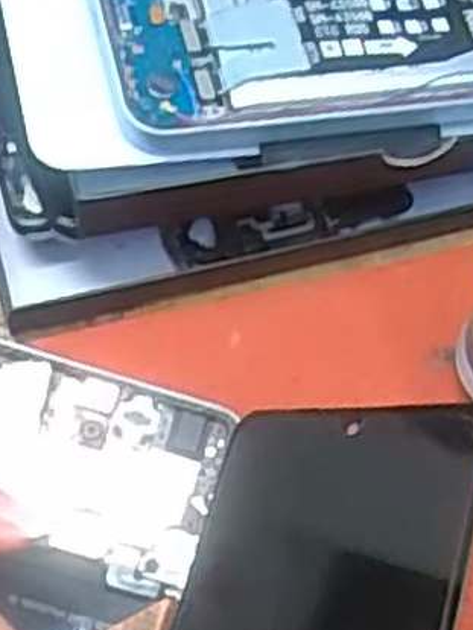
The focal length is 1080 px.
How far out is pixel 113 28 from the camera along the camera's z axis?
0.269m

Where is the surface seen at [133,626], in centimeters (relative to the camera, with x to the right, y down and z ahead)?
(-2.3, 7.0, 24.4)

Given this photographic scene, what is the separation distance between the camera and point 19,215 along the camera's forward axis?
0.918 feet

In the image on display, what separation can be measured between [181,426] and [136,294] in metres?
0.040

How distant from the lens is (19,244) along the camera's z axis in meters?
0.285

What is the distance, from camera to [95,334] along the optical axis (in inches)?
11.15

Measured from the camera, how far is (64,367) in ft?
0.877

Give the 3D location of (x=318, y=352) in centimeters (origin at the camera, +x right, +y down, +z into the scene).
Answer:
(2.2, 1.0, 28.5)

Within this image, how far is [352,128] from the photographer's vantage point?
266 millimetres

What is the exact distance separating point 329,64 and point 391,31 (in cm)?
2.1

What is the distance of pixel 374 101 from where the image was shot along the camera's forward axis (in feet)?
0.882

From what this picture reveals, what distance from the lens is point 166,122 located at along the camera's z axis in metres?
0.257

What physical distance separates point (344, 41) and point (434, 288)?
69 millimetres

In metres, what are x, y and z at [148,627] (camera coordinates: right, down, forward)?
(-0.020, 0.071, 0.244)

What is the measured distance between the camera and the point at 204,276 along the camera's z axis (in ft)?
0.938
